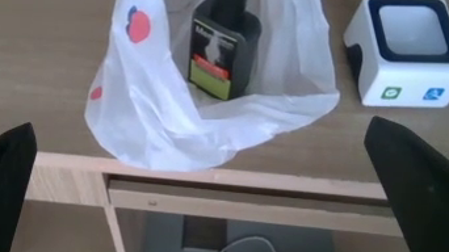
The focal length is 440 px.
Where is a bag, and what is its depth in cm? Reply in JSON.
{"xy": [159, 106], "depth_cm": 36.6}
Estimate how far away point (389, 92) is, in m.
0.47
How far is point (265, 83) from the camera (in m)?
0.49
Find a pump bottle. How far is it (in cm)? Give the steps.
Position in the image: (218, 34)
Edges: (191, 29), (258, 43)
Apparent span = sqrt((258 - 191)^2 + (43 - 29)^2) = 68 px
Actual span: about 6.7 cm
Distance from the camera = focal length * actual span / apparent span = 440 * 6.7 / 68 = 43.4 cm
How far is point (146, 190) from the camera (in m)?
0.54
